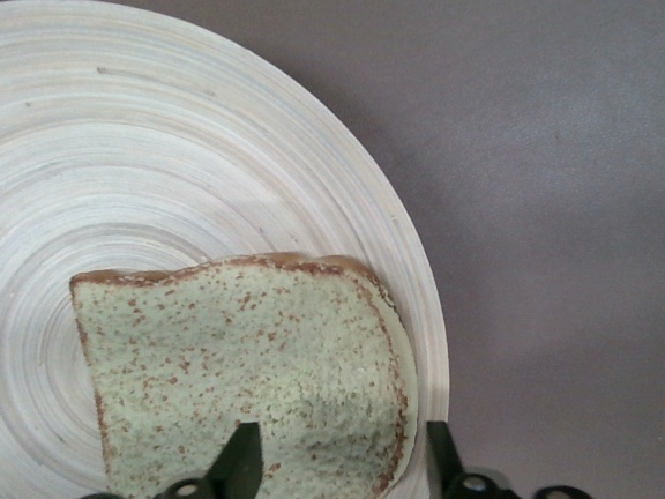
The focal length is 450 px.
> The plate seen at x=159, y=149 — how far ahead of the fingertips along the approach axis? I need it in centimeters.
3.3
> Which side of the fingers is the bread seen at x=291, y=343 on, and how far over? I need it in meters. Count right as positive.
-0.018
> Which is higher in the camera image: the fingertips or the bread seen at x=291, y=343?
The bread seen at x=291, y=343.
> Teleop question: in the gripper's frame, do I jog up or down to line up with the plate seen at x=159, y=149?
up
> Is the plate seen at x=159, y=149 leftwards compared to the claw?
Yep.
